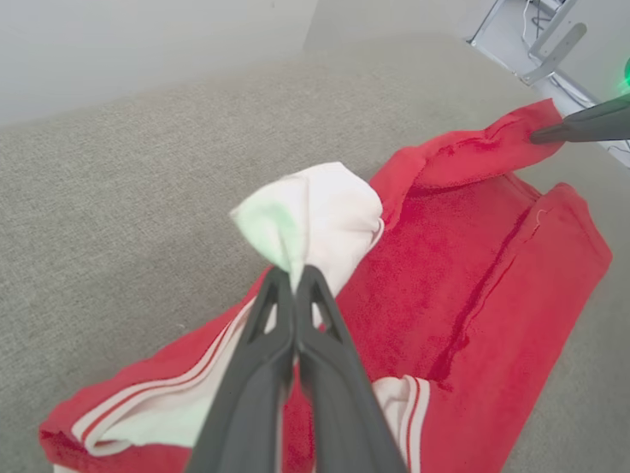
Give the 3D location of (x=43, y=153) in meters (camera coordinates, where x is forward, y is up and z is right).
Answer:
(0.299, 0.062, -0.203)

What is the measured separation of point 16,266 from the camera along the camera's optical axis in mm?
238

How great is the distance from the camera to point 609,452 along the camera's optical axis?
0.304 metres

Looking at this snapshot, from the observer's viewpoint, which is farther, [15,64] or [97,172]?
[15,64]

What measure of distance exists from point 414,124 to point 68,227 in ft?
1.153

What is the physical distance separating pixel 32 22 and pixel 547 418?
544mm

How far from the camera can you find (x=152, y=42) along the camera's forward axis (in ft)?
1.521

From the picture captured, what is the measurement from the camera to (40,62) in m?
0.399

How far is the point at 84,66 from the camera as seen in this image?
1.411 ft

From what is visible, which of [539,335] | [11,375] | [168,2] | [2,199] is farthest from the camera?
[168,2]

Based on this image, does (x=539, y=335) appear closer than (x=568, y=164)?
Yes

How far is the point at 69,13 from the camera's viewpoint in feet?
1.244

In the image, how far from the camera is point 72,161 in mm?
301

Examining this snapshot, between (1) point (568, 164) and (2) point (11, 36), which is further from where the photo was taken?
(1) point (568, 164)

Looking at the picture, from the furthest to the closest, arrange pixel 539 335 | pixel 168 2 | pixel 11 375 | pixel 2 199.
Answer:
pixel 168 2
pixel 539 335
pixel 2 199
pixel 11 375

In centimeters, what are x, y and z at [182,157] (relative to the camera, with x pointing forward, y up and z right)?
(33.0, 6.4, -10.7)

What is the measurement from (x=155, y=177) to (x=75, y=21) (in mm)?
223

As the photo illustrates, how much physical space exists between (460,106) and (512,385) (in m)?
0.351

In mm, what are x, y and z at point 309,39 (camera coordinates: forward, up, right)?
(636, 312, -7)

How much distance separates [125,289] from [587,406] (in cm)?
33.7

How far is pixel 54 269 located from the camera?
0.794 feet

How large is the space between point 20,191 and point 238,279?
0.530 feet

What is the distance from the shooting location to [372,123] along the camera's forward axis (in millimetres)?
433
